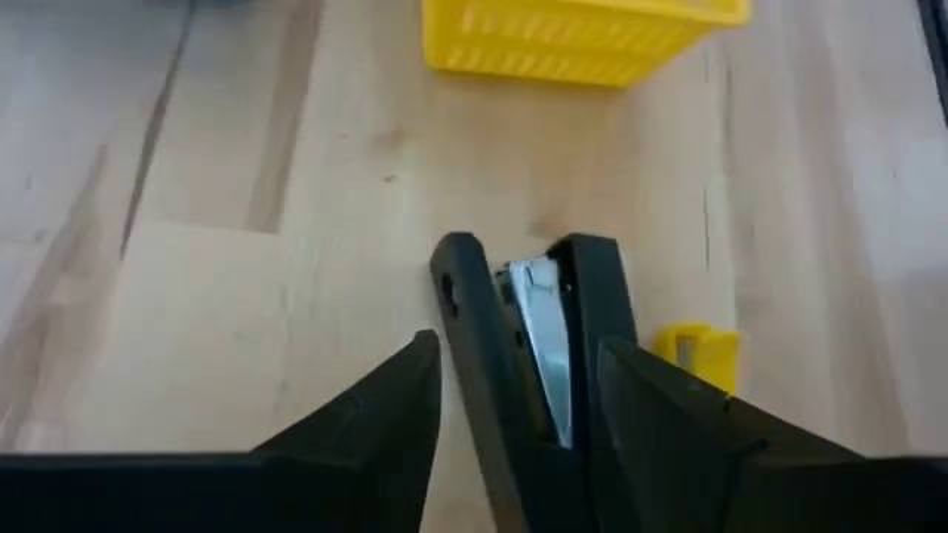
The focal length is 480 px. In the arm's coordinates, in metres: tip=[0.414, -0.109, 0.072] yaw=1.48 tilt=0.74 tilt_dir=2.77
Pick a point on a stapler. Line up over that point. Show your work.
Stapler: at (529, 348)
Going straight down, the gripper lands at: (480, 378)
Offset right in the picture ≈ 0.017 m
Offset up in the picture ≈ 0.011 m
Picture right, in the arm's axes = (cos(yaw), sin(yaw)) = (cos(1.48), sin(1.48)) = (0.091, 0.996)
Picture up, in the arm's axes = (-sin(yaw), cos(yaw)) = (-0.996, 0.091)
Move = offset right × picture right + offset up × picture up = 0.017 × (0.091, 0.996) + 0.011 × (-0.996, 0.091) = (-0.009, 0.018) m
New position = tip + move = (0.414, -0.109) + (-0.009, 0.018) = (0.405, -0.091) m
Distance to move = √((-0.009)² + 0.018²) = 0.02012 m
Lined up already (within 0.02 m)? 0.02012 ≥ 0.02, so no
